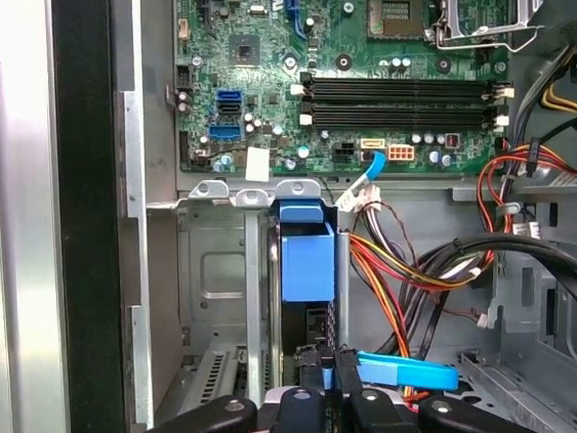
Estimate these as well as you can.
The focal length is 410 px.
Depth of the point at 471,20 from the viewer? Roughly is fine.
12 inches
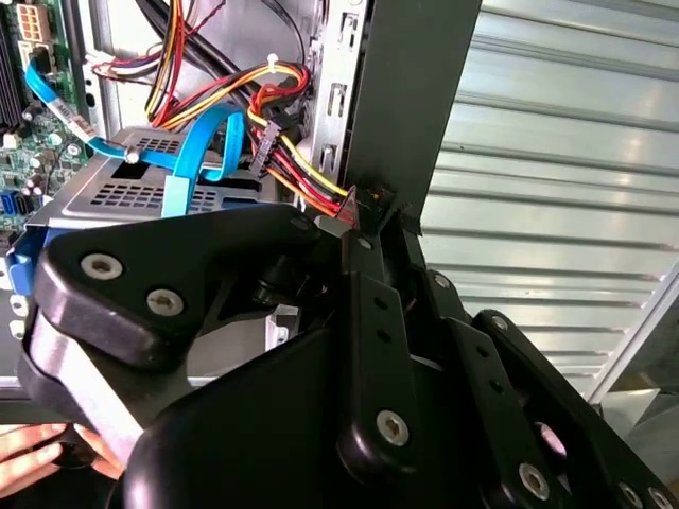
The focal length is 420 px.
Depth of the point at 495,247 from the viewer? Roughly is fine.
16 inches
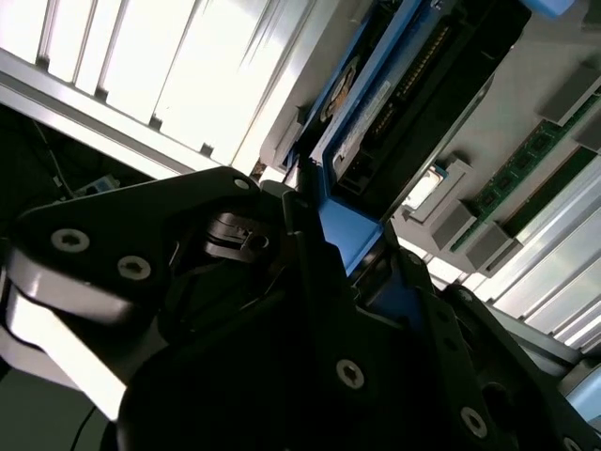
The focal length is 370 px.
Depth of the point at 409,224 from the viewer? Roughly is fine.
11 inches
